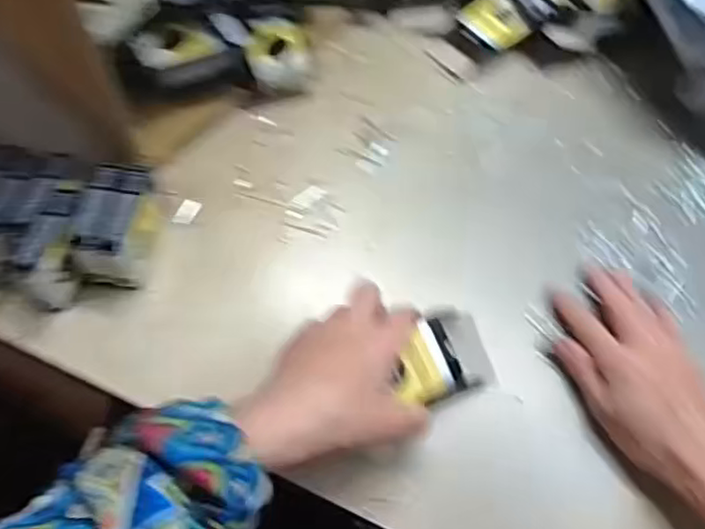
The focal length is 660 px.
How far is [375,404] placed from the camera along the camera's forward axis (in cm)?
38.7

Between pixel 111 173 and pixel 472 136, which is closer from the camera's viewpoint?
pixel 111 173

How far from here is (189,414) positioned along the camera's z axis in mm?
339

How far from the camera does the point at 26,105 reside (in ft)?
1.836

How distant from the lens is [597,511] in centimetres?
42.1

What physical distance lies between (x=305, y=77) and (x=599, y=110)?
0.262 metres

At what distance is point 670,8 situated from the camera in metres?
0.530

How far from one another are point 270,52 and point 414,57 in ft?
0.449

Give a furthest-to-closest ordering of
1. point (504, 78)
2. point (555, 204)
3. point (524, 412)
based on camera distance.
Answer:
point (504, 78), point (555, 204), point (524, 412)

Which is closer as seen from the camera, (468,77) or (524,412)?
(524,412)

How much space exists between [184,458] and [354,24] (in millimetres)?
454

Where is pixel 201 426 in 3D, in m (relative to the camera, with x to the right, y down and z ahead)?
(-0.076, 0.081, 0.332)

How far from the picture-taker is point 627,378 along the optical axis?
44.0 cm

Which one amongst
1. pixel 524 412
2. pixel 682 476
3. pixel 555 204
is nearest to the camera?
pixel 682 476

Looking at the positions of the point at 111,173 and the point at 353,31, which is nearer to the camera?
the point at 111,173

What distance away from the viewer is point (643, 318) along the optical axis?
1.531ft

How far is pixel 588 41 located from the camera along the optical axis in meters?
0.611

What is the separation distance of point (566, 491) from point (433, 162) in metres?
0.278

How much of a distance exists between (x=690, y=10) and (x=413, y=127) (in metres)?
0.233

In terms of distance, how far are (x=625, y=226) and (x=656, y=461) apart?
0.195 meters

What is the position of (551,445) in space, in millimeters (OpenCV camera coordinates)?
(133, 122, 443)

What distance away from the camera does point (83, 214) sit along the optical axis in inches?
18.41

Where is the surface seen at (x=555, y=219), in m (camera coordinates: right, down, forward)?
(0.163, -0.036, 0.530)
